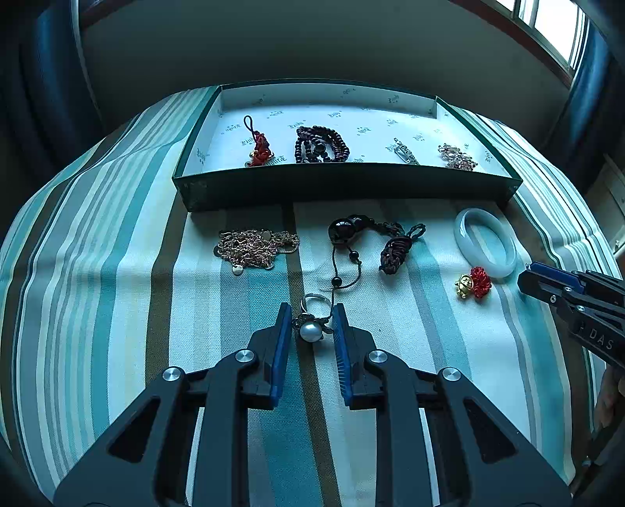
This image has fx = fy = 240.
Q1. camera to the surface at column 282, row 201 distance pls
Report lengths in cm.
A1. Its depth is about 17.1 centimeters.

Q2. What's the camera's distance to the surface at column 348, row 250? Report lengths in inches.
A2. Close to 6.0 inches.

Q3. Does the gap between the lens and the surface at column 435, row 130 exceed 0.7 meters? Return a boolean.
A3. false

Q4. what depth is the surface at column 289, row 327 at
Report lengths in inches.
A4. Looks like 4.1 inches.

